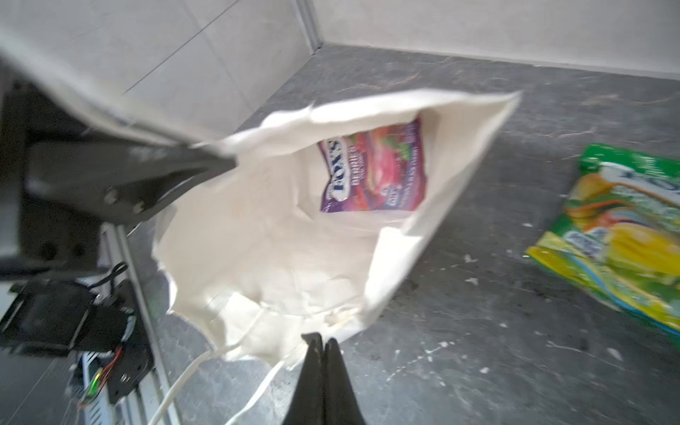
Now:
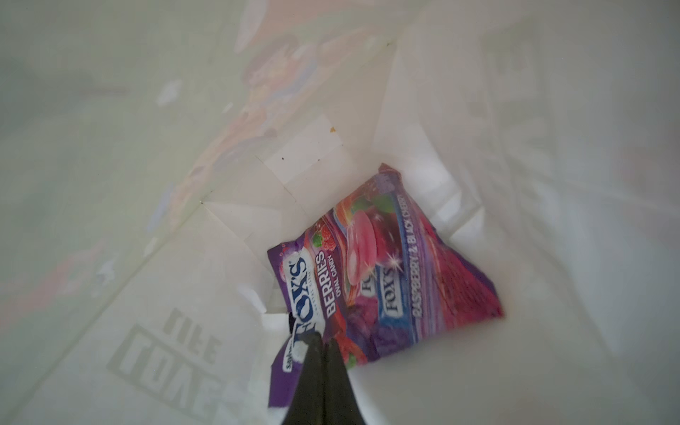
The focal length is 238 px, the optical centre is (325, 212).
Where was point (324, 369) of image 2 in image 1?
on the gripper
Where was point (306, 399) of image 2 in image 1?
on the gripper
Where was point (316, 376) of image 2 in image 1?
on the gripper
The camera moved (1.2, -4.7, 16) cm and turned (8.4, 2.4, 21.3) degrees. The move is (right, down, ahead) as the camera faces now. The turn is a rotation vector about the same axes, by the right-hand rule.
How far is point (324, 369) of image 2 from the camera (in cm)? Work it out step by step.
In image 1: it moves with the camera, so can't triangulate
Depth by eye ≈ 7.2 cm
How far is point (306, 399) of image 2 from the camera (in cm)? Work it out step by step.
In image 1: it moves with the camera, so can't triangulate
Depth by eye ≈ 6.2 cm
